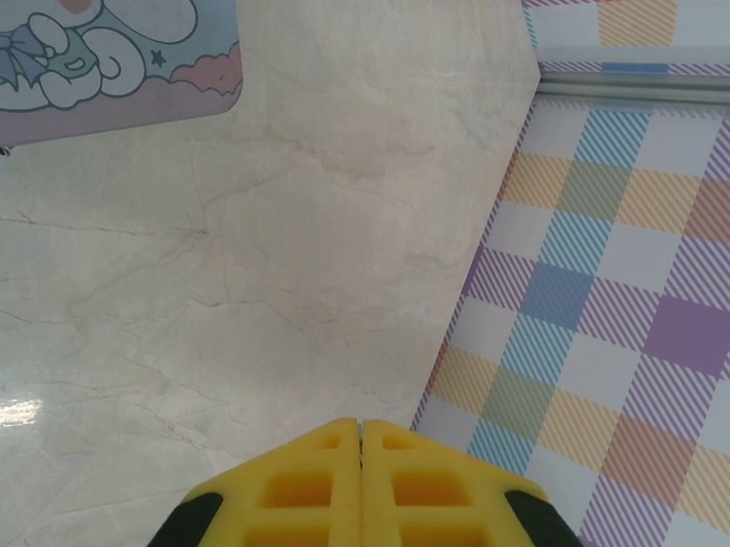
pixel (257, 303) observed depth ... 34 centimeters.
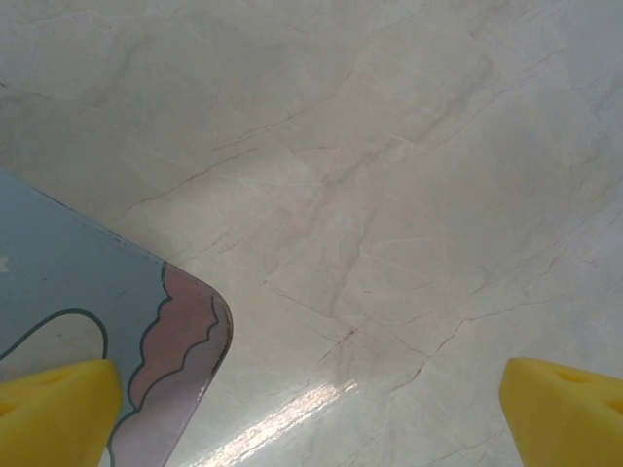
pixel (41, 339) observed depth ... 9 centimeters.
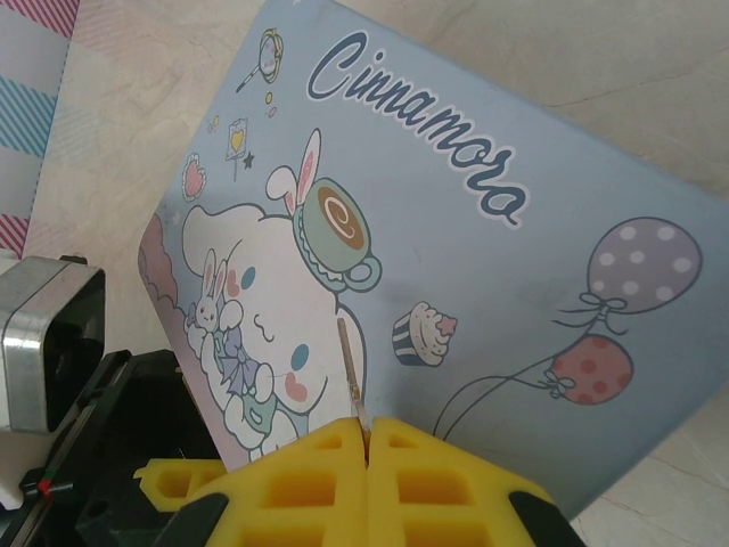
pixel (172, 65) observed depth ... 37 centimeters.
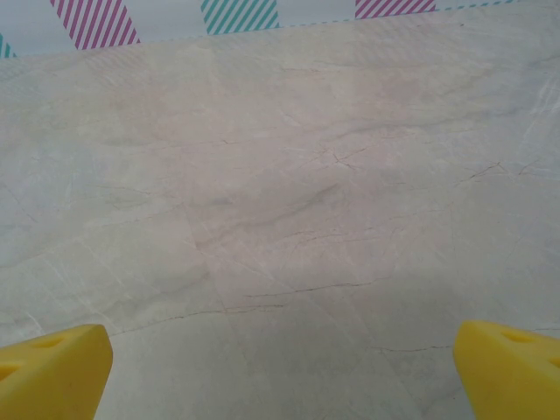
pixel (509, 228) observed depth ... 19 centimeters.
